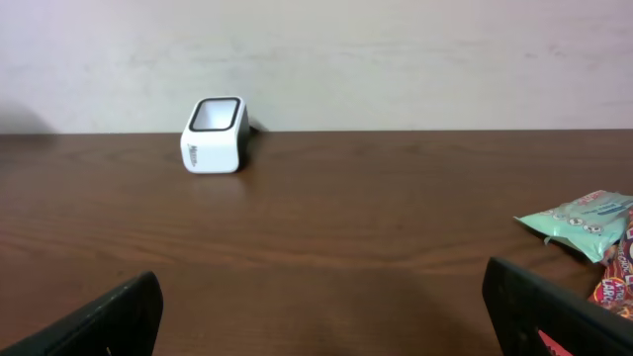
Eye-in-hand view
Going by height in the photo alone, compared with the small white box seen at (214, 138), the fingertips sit lower.
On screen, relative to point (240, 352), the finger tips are higher.
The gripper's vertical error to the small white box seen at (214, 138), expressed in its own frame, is 75 mm down.
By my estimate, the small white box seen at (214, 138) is 475 mm from the camera.
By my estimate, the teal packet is 314 mm from the camera.
